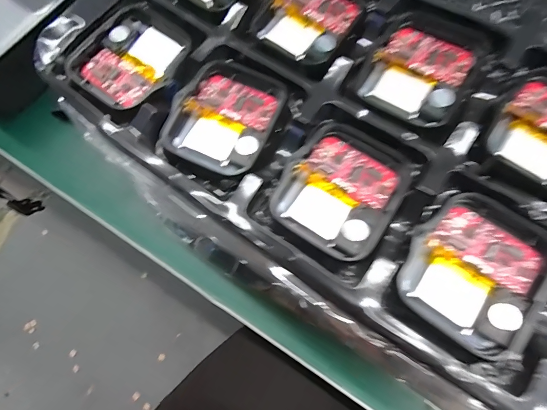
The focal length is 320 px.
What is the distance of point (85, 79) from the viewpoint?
129 mm

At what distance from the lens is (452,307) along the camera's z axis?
3.88 inches

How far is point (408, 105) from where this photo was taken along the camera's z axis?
4.74 inches

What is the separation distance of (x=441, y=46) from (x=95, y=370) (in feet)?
3.700

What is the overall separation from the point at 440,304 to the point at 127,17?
16.2 cm

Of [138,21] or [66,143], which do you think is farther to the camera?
[66,143]

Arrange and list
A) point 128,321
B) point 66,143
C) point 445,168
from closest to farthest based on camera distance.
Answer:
point 445,168 < point 66,143 < point 128,321

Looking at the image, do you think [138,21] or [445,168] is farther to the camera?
[138,21]

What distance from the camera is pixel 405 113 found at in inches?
4.71

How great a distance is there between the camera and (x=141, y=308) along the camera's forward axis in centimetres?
99.5

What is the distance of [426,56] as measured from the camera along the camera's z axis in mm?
123

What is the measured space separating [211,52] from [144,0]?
46 mm

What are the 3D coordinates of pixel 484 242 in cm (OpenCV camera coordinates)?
(6.6, 1.2, 10.1)

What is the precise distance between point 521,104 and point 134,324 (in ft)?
3.567

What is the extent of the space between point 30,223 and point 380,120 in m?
1.103

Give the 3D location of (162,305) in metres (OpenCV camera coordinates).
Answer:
(-0.343, 0.311, 1.002)

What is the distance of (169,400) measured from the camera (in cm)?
32.9

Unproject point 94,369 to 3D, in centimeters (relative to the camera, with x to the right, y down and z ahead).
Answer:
(-51.7, 47.5, 93.2)

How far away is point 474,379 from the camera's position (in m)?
0.087

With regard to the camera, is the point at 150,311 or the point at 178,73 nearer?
the point at 178,73

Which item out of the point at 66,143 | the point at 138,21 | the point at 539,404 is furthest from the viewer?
the point at 66,143

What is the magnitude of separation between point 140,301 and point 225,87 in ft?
3.331

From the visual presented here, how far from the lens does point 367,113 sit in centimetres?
11.7
